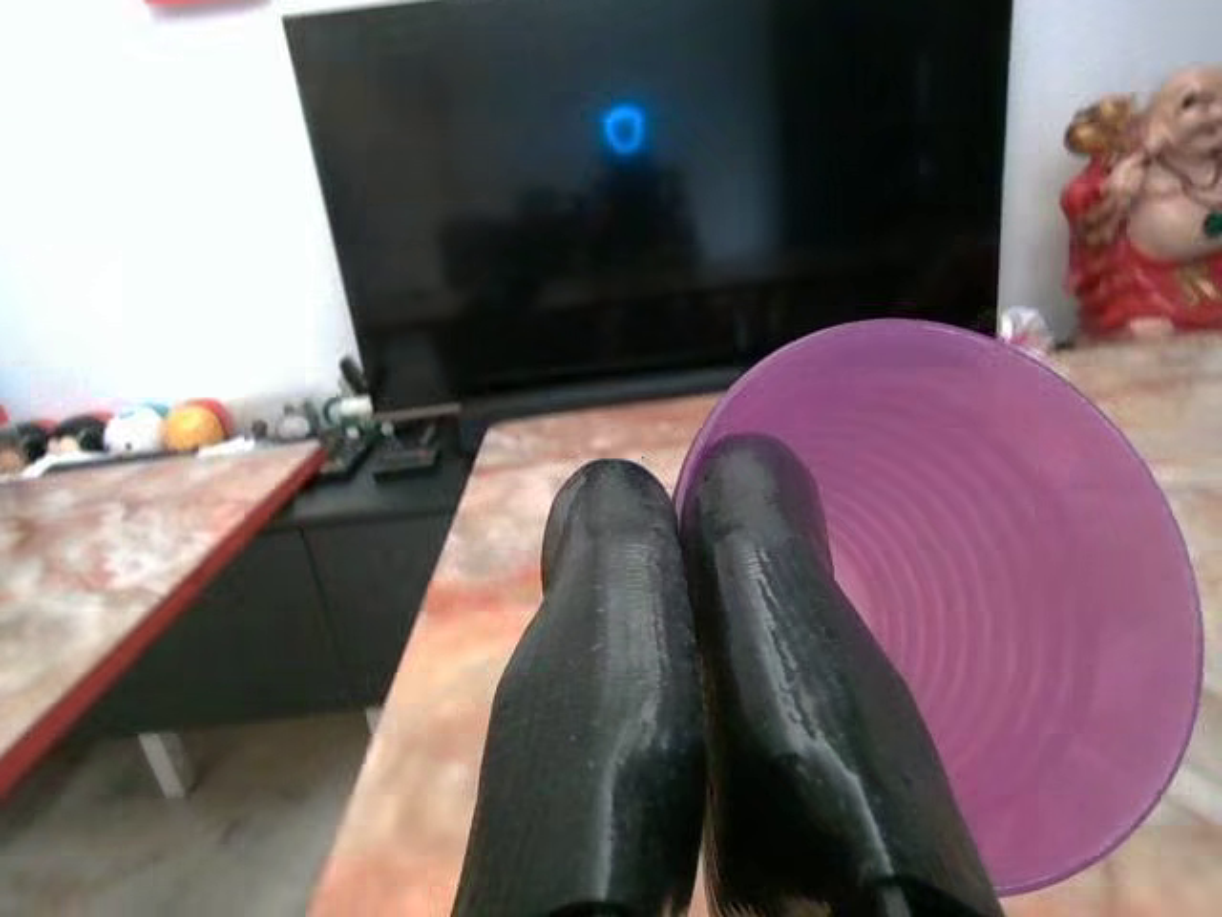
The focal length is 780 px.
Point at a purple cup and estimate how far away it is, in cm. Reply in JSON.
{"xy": [1012, 562], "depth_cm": 13.0}
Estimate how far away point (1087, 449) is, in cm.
11.7
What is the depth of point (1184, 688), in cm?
10.0
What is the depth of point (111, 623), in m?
0.519
